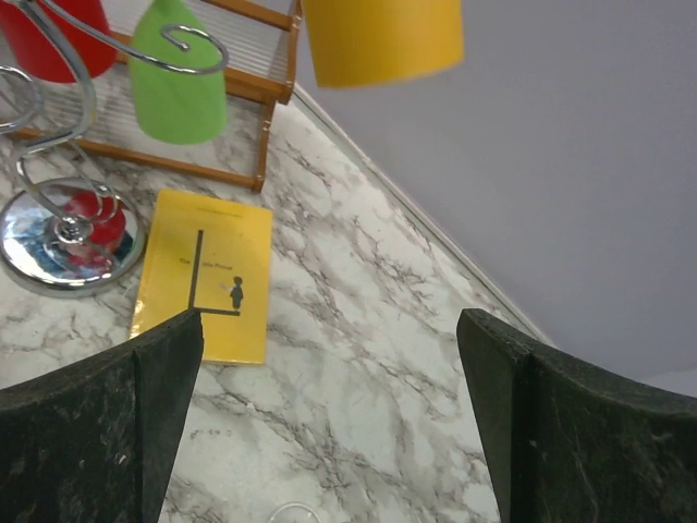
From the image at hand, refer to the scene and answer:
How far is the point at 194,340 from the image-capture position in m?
0.14

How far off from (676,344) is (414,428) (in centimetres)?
40.3

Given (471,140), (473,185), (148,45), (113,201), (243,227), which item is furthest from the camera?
(473,185)

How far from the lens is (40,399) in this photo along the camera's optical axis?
74 millimetres

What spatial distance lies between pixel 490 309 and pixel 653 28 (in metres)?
0.42

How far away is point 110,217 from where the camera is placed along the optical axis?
493mm

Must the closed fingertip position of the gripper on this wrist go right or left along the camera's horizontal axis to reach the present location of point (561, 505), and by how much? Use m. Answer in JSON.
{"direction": "right", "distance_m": 0.048}

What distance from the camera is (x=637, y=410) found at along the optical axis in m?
0.06

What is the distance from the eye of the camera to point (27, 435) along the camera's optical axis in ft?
0.22

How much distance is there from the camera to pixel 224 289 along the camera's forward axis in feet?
1.71

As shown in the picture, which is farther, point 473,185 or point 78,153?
point 473,185

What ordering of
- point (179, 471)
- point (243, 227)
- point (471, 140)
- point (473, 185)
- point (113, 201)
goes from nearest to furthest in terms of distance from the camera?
point (179, 471) → point (113, 201) → point (243, 227) → point (471, 140) → point (473, 185)

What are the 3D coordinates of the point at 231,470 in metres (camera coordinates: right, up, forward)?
(-0.127, -0.221, 0.455)

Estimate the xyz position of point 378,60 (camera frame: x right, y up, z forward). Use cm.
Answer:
(1.3, 9.2, 19.3)

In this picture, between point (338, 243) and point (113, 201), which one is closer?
point (113, 201)

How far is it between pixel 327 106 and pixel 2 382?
58.9 cm

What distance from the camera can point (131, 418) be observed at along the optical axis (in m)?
0.10

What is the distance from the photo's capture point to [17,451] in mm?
64

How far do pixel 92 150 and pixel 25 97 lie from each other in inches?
4.45

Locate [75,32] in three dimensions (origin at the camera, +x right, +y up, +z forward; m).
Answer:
(-0.233, 0.196, 0.359)

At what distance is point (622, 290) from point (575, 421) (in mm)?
644

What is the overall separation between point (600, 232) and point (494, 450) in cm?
56.5

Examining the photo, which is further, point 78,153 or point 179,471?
point 78,153

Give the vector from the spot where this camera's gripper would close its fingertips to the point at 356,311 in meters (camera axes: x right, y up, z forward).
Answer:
(0.015, -0.048, 0.451)

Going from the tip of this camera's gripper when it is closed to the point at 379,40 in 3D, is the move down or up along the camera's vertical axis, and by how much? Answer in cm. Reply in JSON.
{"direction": "up", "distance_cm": 11.7}

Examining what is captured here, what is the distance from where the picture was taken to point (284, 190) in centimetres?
63.9

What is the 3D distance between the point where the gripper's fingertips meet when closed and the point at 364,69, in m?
0.12
